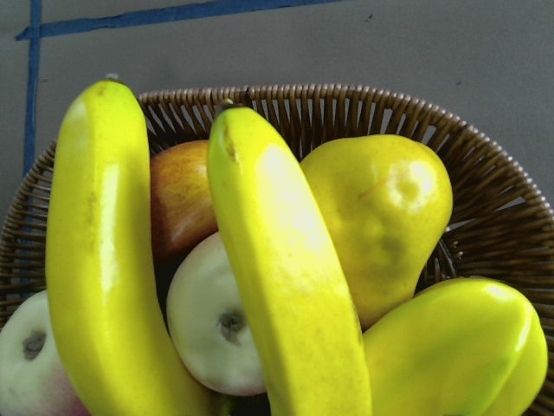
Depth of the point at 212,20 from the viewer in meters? The camera is 0.263m from the point at 212,20.
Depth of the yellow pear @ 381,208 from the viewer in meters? The camera is 0.151m from the yellow pear @ 381,208.
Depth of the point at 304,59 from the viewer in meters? The camera is 0.247m from the point at 304,59.
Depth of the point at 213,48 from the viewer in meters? The camera is 0.262m from the point at 213,48.
